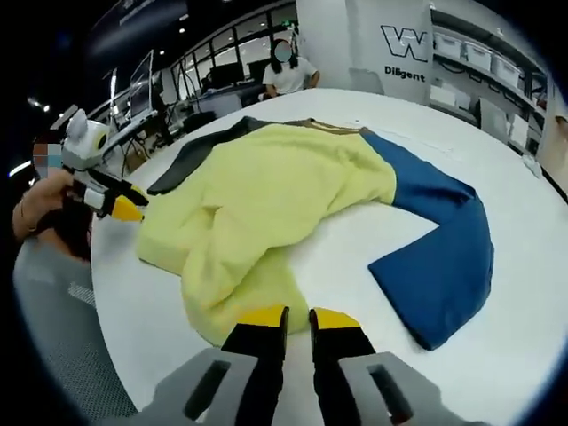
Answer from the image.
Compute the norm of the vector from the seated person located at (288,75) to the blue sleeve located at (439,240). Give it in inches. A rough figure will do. 81 inches.
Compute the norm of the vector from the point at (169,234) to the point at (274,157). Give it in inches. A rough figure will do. 7 inches.
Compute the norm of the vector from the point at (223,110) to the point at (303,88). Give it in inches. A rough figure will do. 39 inches.
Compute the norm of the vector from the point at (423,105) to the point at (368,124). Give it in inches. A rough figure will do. 88 inches.
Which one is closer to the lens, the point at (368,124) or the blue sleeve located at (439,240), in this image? The blue sleeve located at (439,240).
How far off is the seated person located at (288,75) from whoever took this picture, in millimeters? 1507 millimeters.
